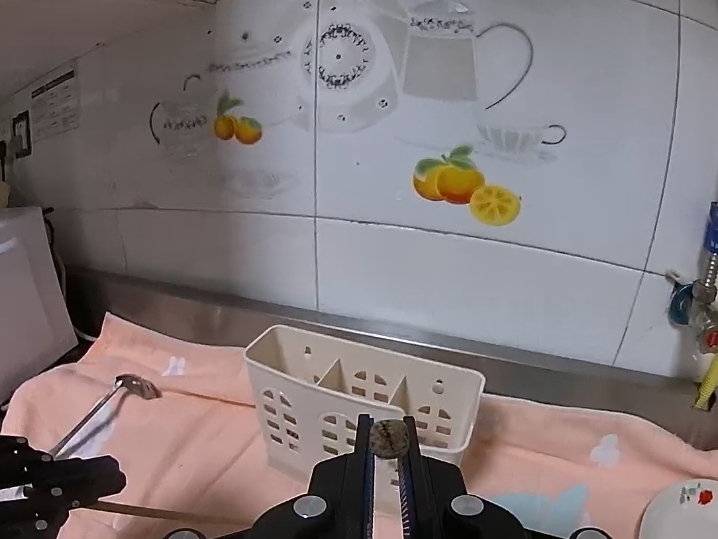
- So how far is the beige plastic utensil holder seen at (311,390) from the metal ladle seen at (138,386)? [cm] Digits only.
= 29.0
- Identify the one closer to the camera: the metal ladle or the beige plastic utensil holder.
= beige plastic utensil holder
